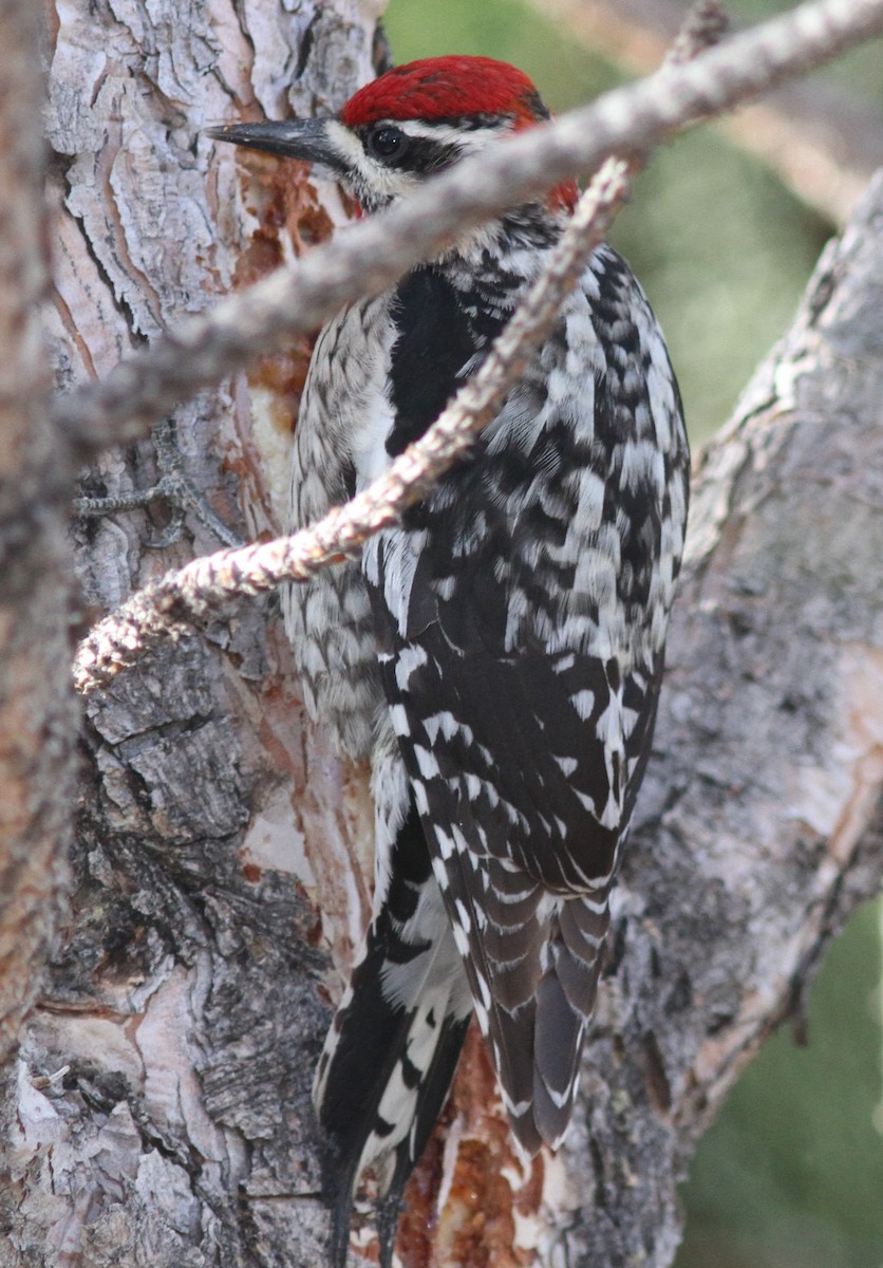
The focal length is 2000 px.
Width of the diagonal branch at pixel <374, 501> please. The physical width of the diagonal branch at pixel <374, 501> comes out to 0.007 metres.
